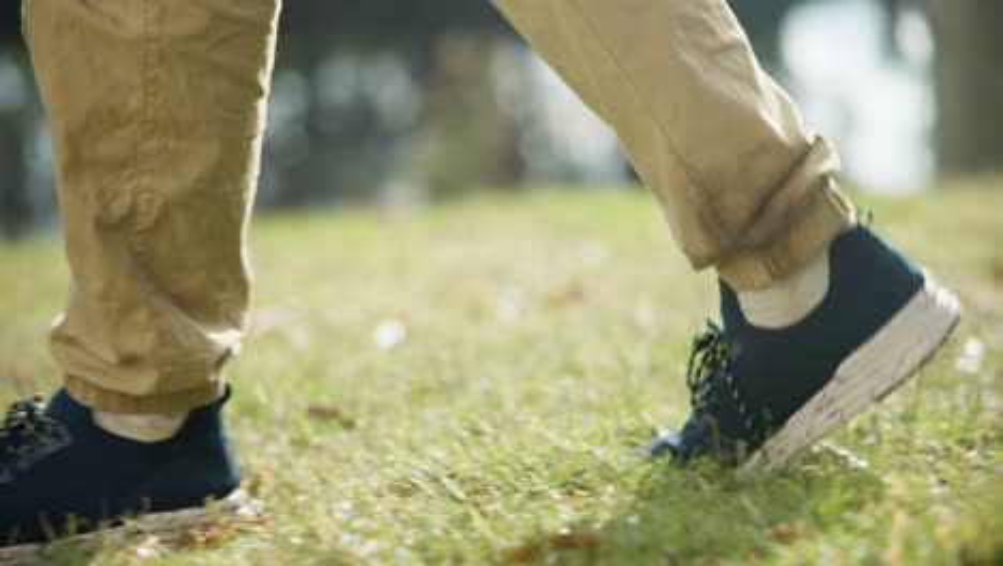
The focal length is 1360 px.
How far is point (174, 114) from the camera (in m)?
1.047
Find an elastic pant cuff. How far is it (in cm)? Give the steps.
Location: (144, 399)
Edges: (69, 393), (219, 397)
Apparent span = sqrt((219 - 69)^2 + (397 - 393)^2) = 150 px
True span ≈ 12.0 cm
Distance = focal length * true span / apparent span = 1360 * 12.0 / 150 = 108.8 cm
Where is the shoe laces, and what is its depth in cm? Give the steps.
Location: (708, 376)
Edges: (708, 320), (753, 434)
Apparent span = sqrt((753 - 708)^2 + (434 - 320)^2) = 123 px
True span ≈ 9.8 cm
Distance = focal length * true span / apparent span = 1360 * 9.8 / 123 = 108.4 cm
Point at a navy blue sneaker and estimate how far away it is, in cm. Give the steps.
Location: (811, 359)
Edges: (654, 455), (933, 281)
Apparent span = sqrt((933 - 654)^2 + (455 - 281)^2) = 329 px
True span ≈ 24.5 cm
Distance = focal length * true span / apparent span = 1360 * 24.5 / 329 = 101.3 cm
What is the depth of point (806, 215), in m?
0.981
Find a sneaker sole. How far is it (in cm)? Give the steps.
Location: (866, 374)
Edges: (751, 470), (954, 296)
Apparent span = sqrt((954 - 751)^2 + (470 - 296)^2) = 267 px
True span ≈ 19.9 cm
Distance = focal length * true span / apparent span = 1360 * 19.9 / 267 = 101.4 cm
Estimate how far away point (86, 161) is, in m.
1.058
